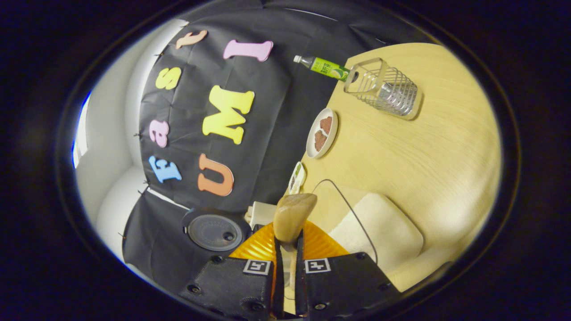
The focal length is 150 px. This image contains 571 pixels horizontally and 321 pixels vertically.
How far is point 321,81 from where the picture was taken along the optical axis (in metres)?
0.61

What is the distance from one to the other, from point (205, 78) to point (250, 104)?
1.285ft

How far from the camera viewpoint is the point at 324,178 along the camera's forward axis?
0.43m

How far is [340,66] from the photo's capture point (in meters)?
0.33

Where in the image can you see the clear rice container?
(379, 227)

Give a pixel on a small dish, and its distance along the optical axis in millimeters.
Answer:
[296, 177], 667 millimeters

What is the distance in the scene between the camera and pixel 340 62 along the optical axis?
519 mm

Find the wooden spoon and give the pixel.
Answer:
[292, 214]

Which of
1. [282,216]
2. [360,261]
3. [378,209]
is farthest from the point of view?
[378,209]

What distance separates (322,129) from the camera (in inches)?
21.20

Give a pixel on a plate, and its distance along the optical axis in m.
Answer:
[321,132], 0.536 m

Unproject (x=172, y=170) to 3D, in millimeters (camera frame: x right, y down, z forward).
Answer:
(-866, 57, 838)

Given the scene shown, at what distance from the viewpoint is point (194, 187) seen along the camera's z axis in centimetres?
87.0

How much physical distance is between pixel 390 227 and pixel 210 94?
989 mm

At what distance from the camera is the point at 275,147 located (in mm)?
794

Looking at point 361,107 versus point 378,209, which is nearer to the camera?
point 378,209

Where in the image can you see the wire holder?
[383, 87]

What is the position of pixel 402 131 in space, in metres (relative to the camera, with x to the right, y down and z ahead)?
(0.198, -0.062, 0.179)

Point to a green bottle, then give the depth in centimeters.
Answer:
(323, 67), 33.6 centimeters

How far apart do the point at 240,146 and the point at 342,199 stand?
69.7 cm

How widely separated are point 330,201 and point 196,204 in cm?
98.5

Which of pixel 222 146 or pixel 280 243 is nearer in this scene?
pixel 280 243

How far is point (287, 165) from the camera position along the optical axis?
825 millimetres
